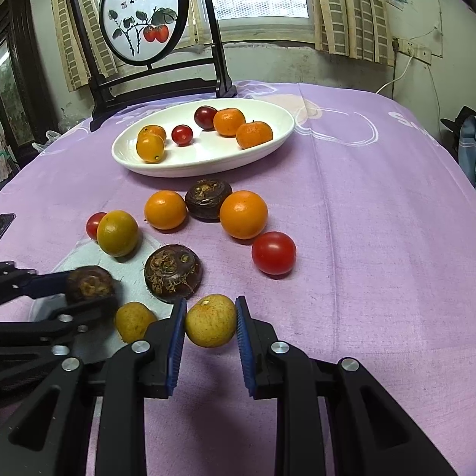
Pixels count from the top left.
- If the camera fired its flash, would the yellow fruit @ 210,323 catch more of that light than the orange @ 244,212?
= yes
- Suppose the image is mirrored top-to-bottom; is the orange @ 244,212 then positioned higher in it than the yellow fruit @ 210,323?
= no
